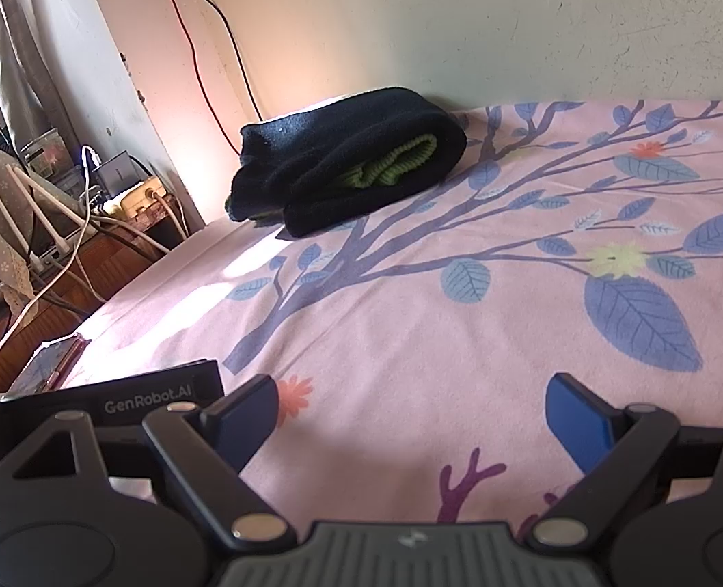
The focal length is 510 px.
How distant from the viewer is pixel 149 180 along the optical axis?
67.4 cm

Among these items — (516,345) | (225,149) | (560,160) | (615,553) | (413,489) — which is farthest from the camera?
(225,149)

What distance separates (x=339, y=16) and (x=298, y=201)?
24.1 cm

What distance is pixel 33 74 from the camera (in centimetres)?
74.1

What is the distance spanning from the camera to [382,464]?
6.92 inches

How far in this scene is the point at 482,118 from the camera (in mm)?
416

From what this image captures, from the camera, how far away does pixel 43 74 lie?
29.67 inches

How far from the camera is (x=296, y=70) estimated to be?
0.56 metres

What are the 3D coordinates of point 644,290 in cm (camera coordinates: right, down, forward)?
(11.6, -0.1, 18.7)

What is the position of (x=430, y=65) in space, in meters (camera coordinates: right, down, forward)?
(0.059, -0.207, 0.426)

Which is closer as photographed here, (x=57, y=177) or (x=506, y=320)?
(x=506, y=320)

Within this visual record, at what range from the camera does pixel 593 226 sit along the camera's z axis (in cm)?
24.3

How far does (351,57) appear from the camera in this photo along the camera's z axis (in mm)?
490

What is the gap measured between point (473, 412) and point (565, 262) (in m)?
0.10

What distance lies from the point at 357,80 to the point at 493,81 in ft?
0.55

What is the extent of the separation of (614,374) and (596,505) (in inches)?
4.39

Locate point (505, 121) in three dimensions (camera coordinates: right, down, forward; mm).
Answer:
(120, -146, 400)

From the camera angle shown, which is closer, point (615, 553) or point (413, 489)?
point (615, 553)

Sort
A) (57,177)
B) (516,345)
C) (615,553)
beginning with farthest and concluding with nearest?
(57,177)
(516,345)
(615,553)

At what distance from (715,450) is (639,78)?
0.32 metres

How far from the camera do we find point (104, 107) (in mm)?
696

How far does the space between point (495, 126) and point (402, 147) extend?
11.0 centimetres

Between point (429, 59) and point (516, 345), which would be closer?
point (516, 345)
